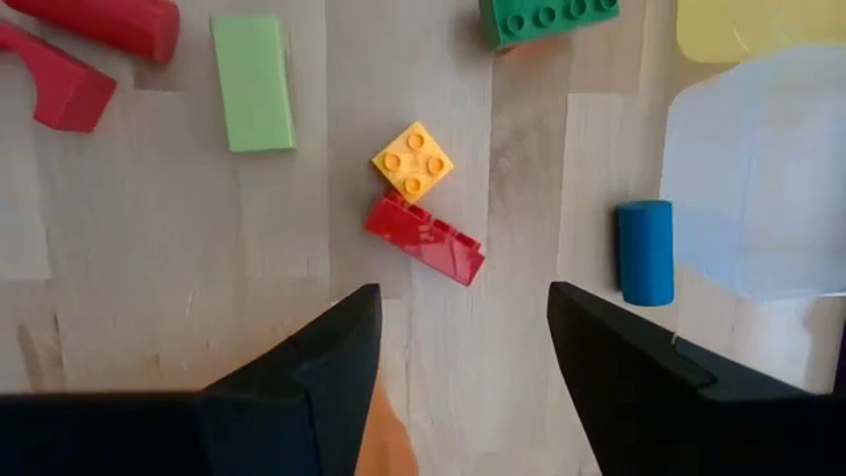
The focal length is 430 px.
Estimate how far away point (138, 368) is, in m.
0.235
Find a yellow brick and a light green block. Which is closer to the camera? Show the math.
Yellow brick: at (413, 163), depth ≈ 22.7 cm
Light green block: at (247, 35), depth ≈ 19.6 cm
Comparison: 19.6 < 22.7
Answer: light green block
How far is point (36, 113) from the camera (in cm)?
18.2
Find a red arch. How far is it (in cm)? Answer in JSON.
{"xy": [74, 87], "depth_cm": 18.4}
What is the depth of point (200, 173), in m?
0.225
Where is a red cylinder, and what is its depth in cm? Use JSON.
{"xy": [134, 25], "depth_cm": 18.6}
